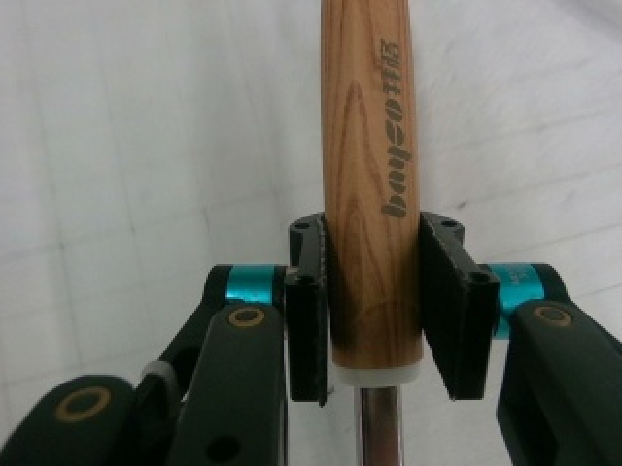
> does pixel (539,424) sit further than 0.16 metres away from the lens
No.
